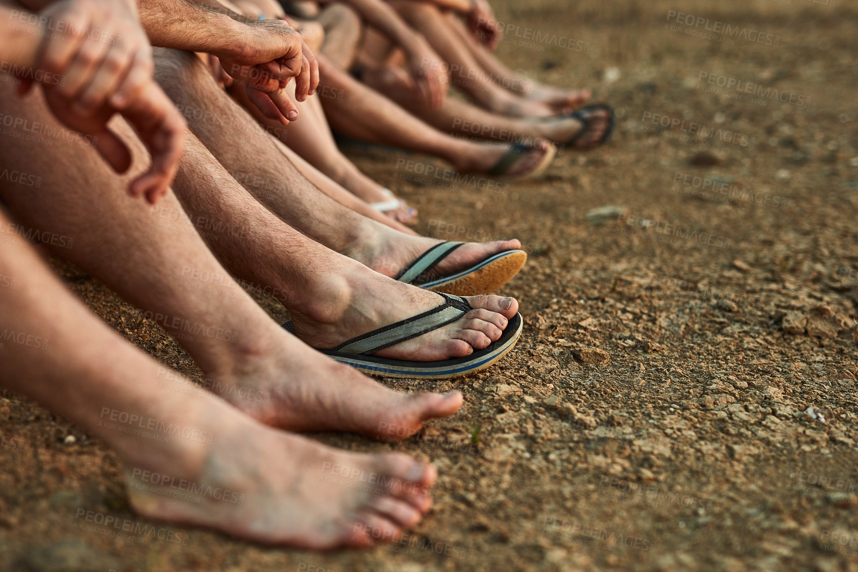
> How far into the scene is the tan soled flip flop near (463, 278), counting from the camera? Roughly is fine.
112 cm
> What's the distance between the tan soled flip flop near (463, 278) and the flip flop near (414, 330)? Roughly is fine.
13 cm
